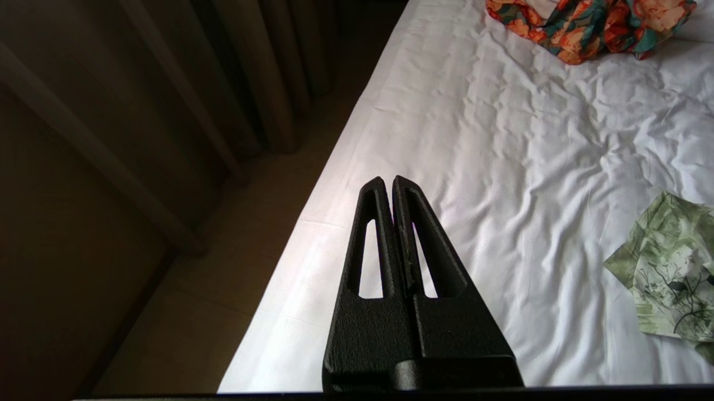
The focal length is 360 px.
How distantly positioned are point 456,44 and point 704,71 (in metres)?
0.495

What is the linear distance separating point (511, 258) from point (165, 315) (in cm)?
108.8

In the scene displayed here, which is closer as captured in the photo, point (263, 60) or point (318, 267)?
point (318, 267)

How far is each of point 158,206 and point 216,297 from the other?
359mm

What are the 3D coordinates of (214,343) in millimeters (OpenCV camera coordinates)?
(-437, 430, 1102)

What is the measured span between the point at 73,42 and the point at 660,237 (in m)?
1.140

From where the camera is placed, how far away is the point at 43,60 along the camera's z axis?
2.355ft

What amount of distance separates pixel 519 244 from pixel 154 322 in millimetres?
1123

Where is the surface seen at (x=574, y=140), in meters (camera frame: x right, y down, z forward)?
(0.404, -0.119, 0.656)

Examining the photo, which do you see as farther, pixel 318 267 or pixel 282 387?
pixel 318 267

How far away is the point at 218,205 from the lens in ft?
4.529

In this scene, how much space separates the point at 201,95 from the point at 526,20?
0.935 meters

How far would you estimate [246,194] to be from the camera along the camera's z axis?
1404 mm

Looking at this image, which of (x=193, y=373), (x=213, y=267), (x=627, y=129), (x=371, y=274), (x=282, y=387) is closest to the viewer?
(x=282, y=387)

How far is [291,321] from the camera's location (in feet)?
1.695

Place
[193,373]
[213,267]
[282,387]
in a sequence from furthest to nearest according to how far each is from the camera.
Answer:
[213,267], [193,373], [282,387]

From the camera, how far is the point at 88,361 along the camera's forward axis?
39.84 inches

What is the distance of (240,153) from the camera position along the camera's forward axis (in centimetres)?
142.6

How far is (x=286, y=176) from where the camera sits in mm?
1433

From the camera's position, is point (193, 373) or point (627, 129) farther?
point (193, 373)

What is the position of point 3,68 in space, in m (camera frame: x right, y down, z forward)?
(-0.632, -0.244, 0.641)

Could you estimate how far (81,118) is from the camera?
2.678ft

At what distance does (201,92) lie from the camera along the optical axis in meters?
1.120
